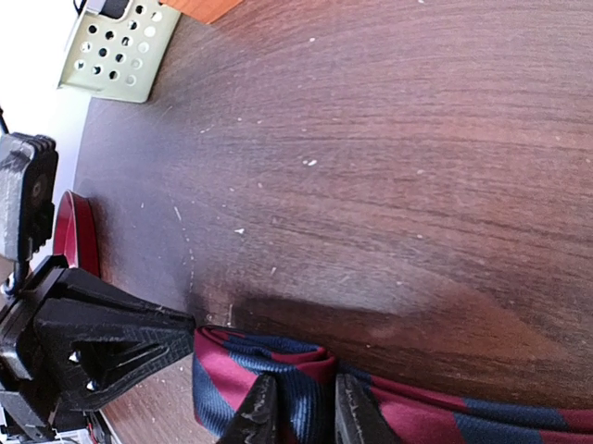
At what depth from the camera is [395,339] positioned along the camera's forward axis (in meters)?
0.092

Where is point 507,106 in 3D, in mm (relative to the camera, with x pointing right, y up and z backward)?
(60, 33, -74)

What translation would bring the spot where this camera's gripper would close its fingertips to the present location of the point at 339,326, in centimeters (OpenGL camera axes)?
(1.2, 1.8, -1.3)

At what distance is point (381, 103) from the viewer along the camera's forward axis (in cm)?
10.1

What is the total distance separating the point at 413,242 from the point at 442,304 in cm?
2.1

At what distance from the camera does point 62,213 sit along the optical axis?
400 mm

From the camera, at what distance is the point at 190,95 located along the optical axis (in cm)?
18.7

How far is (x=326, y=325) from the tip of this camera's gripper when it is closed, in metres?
0.025

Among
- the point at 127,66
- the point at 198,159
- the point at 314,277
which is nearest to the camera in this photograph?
the point at 314,277

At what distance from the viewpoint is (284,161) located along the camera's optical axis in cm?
12.7

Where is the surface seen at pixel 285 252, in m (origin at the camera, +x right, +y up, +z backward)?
(-0.006, -0.013, -0.123)

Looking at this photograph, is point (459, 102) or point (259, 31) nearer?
point (459, 102)

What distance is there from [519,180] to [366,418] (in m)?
0.074

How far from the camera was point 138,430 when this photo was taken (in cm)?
22.3

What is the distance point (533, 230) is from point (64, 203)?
0.525 m

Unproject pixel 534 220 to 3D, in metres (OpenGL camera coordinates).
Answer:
(0.063, 0.000, -0.068)

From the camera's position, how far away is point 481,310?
0.249ft

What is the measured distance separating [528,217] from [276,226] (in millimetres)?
92

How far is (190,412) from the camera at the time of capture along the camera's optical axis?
164mm

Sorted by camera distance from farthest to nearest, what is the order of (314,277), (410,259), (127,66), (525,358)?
(127,66) > (314,277) > (410,259) > (525,358)

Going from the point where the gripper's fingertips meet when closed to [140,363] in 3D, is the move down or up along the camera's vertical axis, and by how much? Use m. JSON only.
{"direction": "down", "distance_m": 0.020}

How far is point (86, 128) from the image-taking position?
429mm

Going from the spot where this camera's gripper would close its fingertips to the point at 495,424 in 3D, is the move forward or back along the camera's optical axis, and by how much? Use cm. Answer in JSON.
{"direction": "back", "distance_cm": 2.8}

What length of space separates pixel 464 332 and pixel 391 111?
0.074 meters

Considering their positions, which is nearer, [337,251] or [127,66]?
[337,251]

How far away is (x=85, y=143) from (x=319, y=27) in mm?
458

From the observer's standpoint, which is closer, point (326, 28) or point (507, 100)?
point (507, 100)
